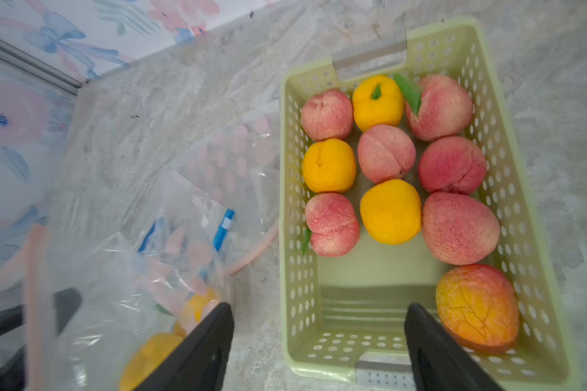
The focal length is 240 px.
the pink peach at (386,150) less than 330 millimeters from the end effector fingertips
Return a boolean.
true

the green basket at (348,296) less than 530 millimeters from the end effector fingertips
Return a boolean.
true

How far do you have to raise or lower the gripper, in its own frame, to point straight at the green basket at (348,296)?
down: 157 millimeters

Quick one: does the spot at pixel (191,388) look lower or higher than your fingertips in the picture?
lower

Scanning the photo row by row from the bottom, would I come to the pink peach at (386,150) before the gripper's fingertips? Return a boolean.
false

